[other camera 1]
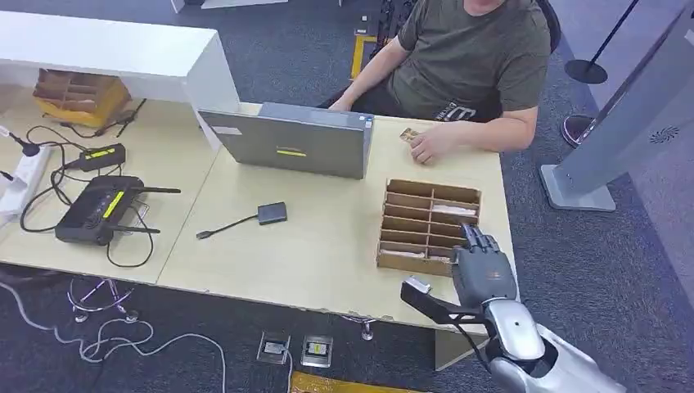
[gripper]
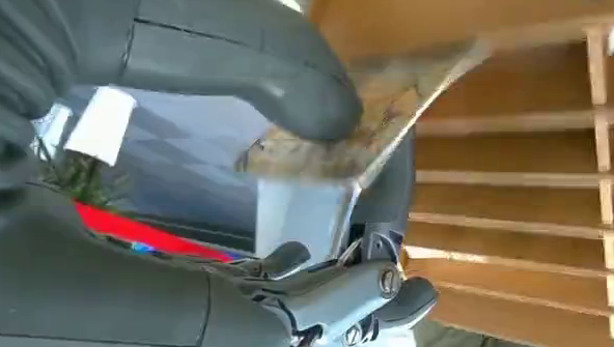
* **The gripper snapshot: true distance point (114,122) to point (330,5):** 2739 mm
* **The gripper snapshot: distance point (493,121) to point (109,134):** 2779 mm
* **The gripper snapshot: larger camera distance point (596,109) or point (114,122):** Point (114,122)
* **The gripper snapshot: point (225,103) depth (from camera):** 2444 mm
